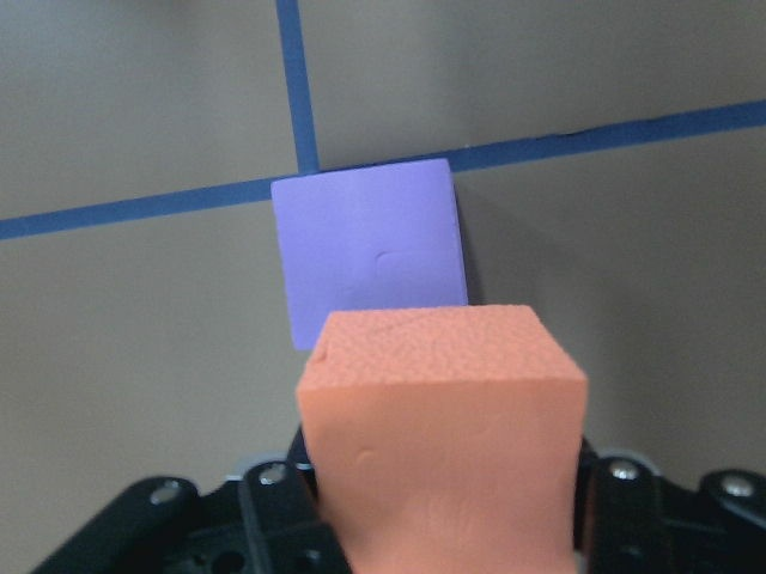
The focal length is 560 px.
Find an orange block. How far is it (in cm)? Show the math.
Pixel: (443, 413)
Endpoints: (305, 440), (579, 440)
Apparent size = 579 - 305 = 274 px
Physical size ≈ 5.5 cm
Distance from the camera = focal length × physical size / apparent size = 560 × 5.5 / 274 = 11.2 cm
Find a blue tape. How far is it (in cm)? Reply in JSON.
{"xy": [296, 77], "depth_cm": 25.0}
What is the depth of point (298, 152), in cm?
25.3
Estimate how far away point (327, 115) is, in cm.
25.0
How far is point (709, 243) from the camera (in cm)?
23.0
